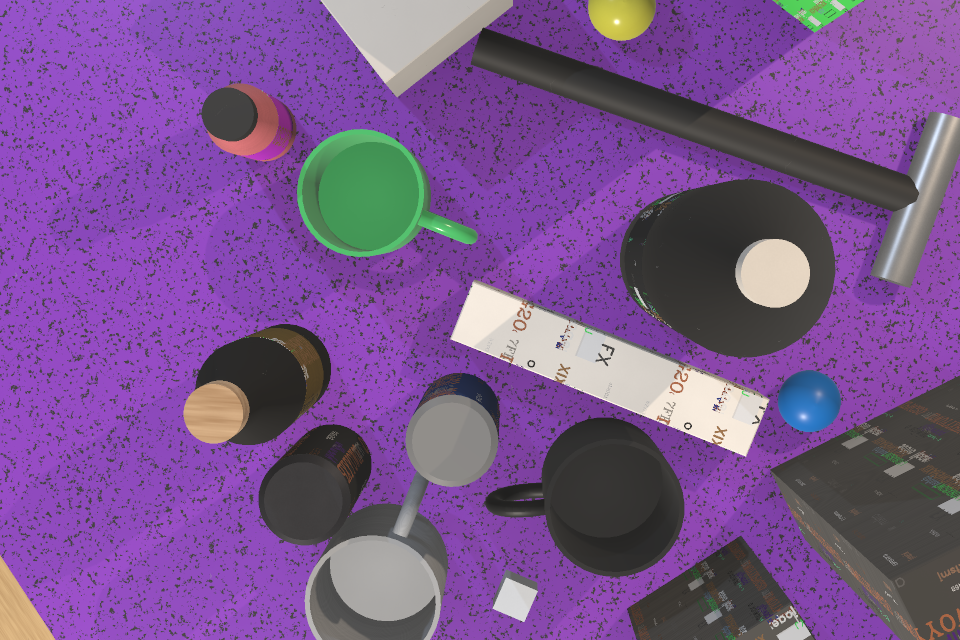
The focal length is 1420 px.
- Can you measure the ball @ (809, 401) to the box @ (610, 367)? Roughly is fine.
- 13 centimeters
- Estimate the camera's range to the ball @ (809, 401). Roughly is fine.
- 89 centimeters
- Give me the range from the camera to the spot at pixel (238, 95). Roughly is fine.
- 81 centimeters
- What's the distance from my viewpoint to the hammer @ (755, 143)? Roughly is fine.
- 90 centimeters
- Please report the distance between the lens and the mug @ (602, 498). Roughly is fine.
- 94 centimeters
